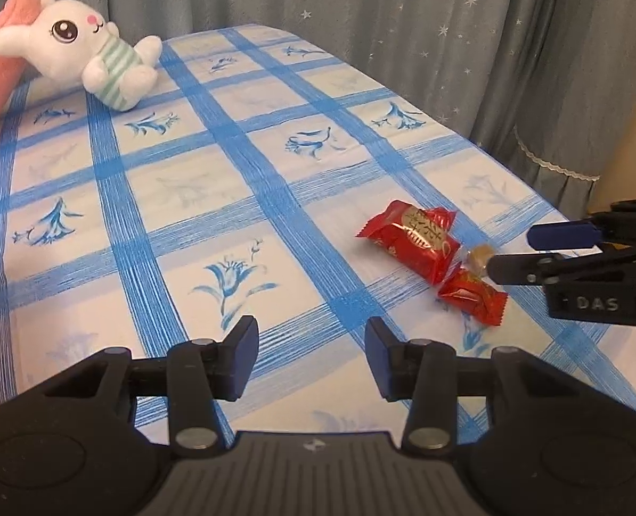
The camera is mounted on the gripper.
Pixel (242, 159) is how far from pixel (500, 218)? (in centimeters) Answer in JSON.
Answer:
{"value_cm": 23.2}
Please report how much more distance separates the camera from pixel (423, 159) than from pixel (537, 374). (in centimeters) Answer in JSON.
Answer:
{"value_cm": 28.2}
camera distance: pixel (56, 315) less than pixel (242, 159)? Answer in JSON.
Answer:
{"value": true}
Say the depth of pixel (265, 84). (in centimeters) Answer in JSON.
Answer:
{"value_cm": 44.0}
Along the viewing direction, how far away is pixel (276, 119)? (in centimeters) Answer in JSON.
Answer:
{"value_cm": 38.4}
